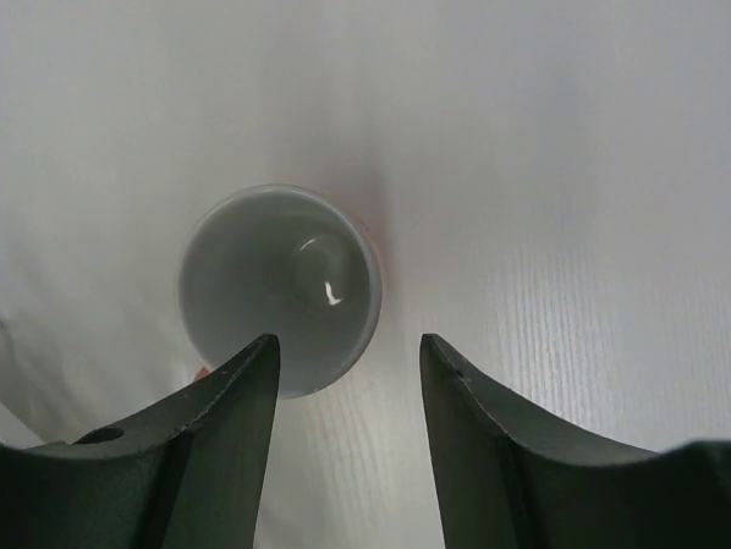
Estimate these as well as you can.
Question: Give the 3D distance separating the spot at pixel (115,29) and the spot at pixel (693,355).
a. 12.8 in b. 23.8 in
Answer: a. 12.8 in

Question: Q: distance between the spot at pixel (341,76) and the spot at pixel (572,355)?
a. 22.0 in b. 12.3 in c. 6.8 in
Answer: c. 6.8 in

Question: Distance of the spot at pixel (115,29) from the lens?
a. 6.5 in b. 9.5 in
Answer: b. 9.5 in

